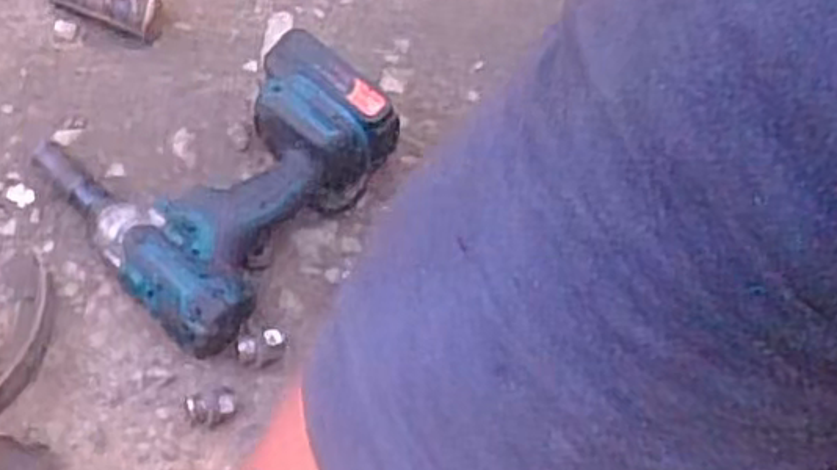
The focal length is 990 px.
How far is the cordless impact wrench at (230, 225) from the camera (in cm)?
76.1
